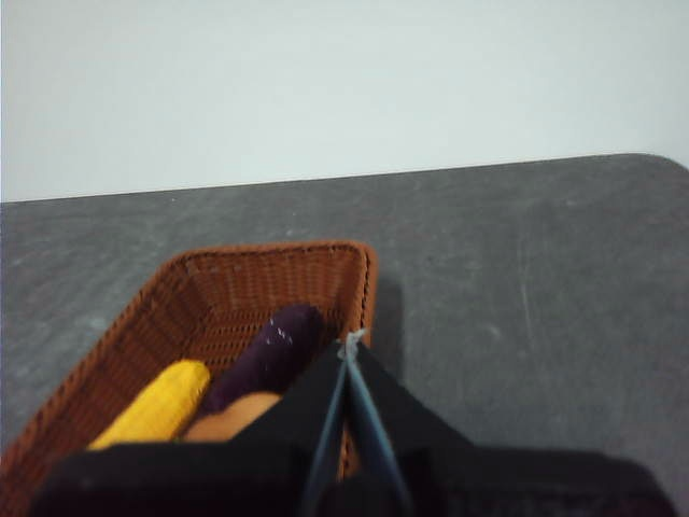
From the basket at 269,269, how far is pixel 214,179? approx. 38.6 cm
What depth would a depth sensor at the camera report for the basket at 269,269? approx. 44.7 cm
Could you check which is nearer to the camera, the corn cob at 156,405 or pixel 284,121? the corn cob at 156,405
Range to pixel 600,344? approx. 38.4 cm
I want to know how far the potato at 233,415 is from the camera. approx. 26.4 cm
